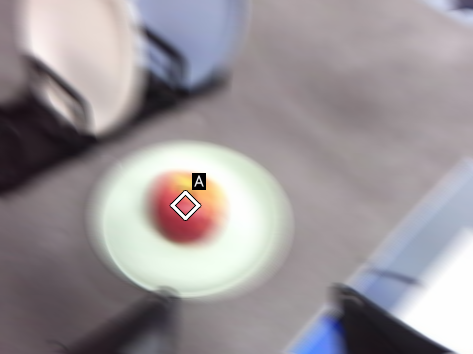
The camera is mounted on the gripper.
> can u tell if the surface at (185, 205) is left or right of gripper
Hmm, left.
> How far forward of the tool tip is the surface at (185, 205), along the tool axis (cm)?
I'd say 27.9 centimetres.
